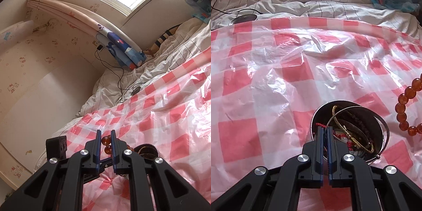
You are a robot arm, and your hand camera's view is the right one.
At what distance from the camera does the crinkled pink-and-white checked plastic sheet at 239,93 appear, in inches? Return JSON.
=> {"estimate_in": 7.5}
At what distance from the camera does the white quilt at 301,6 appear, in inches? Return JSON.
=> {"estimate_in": 18.2}
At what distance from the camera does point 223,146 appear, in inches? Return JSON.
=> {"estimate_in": 5.7}
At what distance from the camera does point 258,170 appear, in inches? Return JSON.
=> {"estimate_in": 2.6}
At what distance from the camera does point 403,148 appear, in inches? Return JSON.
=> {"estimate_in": 7.9}
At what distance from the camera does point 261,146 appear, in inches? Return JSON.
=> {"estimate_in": 6.4}
